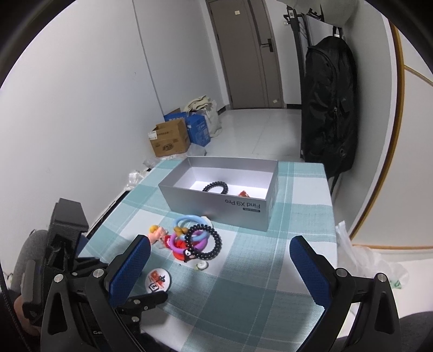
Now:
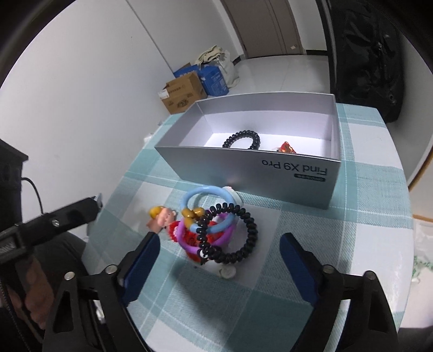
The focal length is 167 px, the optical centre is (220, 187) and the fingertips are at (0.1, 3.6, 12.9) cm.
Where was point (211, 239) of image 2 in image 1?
[192, 245]
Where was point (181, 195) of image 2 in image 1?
[170, 221]
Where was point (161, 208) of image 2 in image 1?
[158, 226]
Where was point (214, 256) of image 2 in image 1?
[194, 253]
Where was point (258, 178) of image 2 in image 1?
[223, 210]
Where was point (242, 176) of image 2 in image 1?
[213, 209]
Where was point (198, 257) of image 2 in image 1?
[183, 255]
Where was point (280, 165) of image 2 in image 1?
[235, 202]
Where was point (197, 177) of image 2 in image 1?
[183, 209]
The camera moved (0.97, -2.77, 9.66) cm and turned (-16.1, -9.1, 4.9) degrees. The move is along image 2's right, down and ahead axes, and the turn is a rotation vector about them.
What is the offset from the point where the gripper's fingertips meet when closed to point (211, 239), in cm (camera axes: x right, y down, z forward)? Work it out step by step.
In image 1: (192, 245)
Lens distortion: too large to triangulate
Depth ≈ 14.1 cm
Right of the camera = (x - centre x) * depth / focal length = (211 - 220) * 14.1 / 167 = -0.8 cm
Down from the camera = (y - centre y) * depth / focal length = (239 - 187) * 14.1 / 167 = 4.4 cm
Offset = (right, down, depth) - fingertips = (-0.8, 4.4, 14.1) - (0.1, 3.6, 12.9) = (-0.9, 0.8, 1.2) cm
Is that point where the fingertips would close? maybe
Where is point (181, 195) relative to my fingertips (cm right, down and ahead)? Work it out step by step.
In image 1: (170, 221)
Lens distortion: too large to triangulate
Depth ≈ 20.7 cm
Right of the camera ≈ -5.0 cm
Down from the camera ≈ 1.0 cm
Offset = (right, down, depth) - fingertips = (-5.0, 1.0, 20.7) - (0.1, 3.6, 12.9) = (-5.1, -2.6, 7.8) cm
Is that point where the fingertips would close? no
